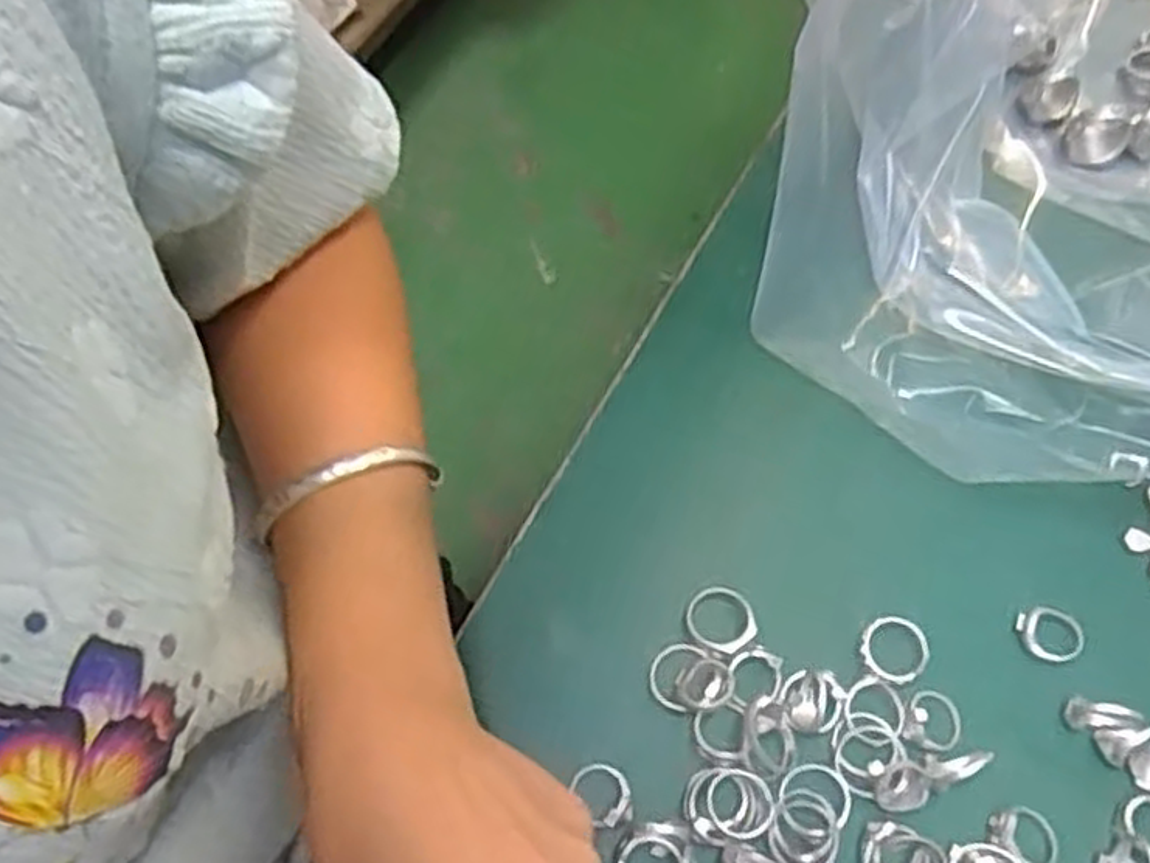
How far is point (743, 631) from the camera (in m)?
0.383
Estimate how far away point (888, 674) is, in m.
0.384
